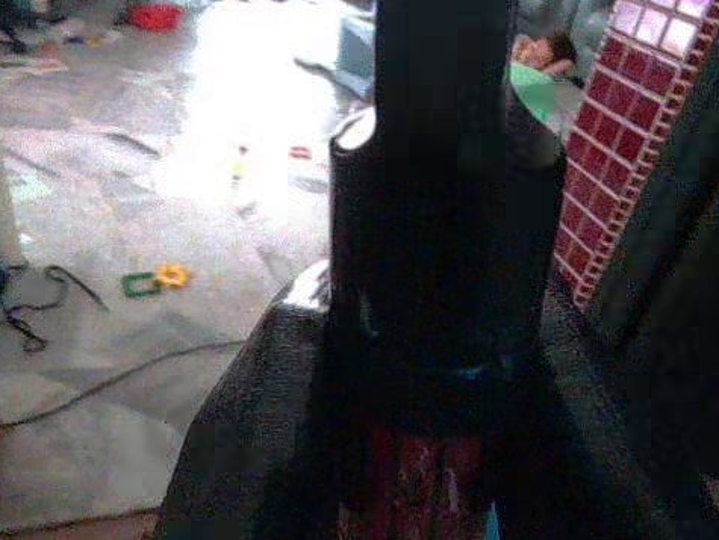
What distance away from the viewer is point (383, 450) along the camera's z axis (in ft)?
0.232

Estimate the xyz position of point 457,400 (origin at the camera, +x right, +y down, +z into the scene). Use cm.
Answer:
(1.0, 1.4, 6.5)

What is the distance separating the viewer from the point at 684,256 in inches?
35.84

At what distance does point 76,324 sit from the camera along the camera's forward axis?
119.2 cm

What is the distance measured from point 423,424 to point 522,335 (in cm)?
1.4

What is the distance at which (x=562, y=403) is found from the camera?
0.201 feet

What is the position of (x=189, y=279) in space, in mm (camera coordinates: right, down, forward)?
(-373, 19, 1360)

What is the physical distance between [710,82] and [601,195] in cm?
20.9

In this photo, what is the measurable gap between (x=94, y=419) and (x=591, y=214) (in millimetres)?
862

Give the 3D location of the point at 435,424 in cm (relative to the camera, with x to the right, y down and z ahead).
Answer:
(0.8, 1.7, 6.7)

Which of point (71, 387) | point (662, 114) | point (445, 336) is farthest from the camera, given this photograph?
point (71, 387)

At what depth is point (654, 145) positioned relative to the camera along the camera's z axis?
0.833 m

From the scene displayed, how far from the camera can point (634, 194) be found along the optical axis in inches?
34.16

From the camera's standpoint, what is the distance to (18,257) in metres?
1.273

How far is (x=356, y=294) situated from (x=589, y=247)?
0.954m

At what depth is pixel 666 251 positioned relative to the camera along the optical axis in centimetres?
91.1

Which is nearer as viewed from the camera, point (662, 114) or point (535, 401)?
point (535, 401)

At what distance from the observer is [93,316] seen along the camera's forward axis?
1.214m

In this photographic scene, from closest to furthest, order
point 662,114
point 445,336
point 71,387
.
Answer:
point 445,336 → point 662,114 → point 71,387

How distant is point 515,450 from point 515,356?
1.1cm

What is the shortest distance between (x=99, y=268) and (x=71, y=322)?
0.585 ft

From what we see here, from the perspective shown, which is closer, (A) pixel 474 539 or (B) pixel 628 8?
(A) pixel 474 539

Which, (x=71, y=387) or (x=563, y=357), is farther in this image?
(x=71, y=387)
